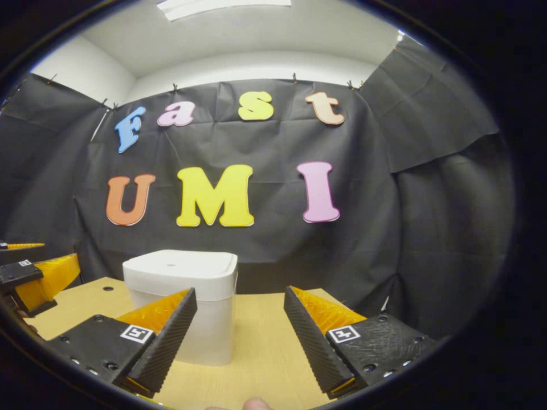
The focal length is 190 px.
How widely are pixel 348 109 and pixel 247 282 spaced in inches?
43.88

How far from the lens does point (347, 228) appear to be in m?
0.759

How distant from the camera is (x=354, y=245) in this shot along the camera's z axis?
0.755 m

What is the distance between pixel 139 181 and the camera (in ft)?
2.370

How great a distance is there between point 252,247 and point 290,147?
1.754ft

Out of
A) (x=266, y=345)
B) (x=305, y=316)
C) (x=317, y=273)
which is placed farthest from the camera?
(x=317, y=273)

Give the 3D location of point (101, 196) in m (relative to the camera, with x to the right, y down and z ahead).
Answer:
(-0.937, -0.071, 0.670)

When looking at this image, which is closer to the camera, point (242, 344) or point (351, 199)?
point (242, 344)

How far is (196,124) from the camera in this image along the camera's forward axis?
79.8cm

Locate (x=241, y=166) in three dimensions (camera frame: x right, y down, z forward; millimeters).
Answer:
(-137, -192, 776)

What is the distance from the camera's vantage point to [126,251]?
0.656 meters

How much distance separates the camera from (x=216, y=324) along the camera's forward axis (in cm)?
21.7

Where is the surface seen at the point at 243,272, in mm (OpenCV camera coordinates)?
(-122, 326, 721)

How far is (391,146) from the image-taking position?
759 millimetres

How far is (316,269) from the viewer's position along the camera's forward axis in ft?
2.464

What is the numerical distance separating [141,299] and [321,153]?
33.62 inches

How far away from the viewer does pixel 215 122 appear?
0.811m

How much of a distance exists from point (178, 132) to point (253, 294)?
97.5 centimetres

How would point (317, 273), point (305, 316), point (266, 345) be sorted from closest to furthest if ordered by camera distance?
1. point (305, 316)
2. point (266, 345)
3. point (317, 273)

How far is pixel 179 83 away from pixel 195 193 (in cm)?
98.1

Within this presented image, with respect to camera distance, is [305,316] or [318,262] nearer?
[305,316]

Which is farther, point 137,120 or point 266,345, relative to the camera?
point 137,120

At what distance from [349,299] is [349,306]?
0.050 m
